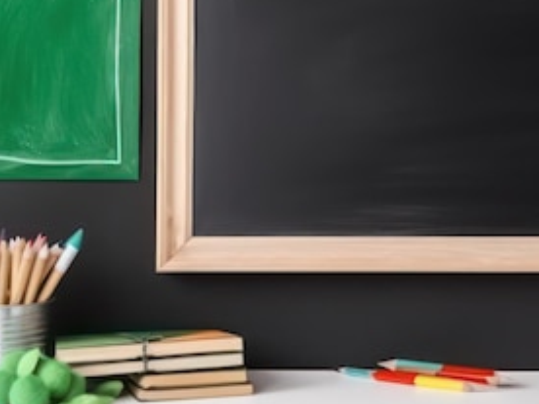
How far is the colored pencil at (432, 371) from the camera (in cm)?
216.2
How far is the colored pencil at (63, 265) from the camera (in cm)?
214.5
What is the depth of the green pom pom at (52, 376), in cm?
194.8
